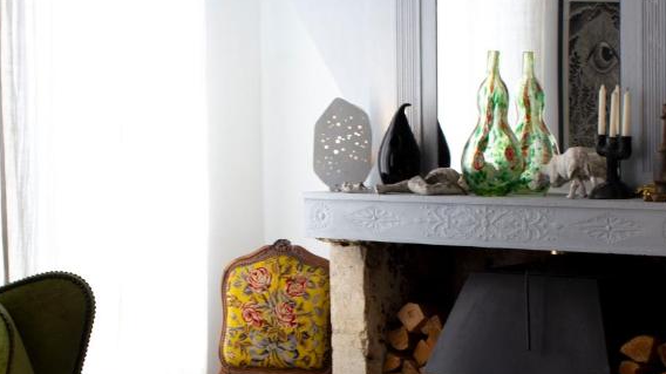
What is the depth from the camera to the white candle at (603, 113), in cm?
454.7
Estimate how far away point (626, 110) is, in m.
4.469
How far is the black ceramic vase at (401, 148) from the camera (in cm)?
497.3
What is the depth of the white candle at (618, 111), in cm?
446.9
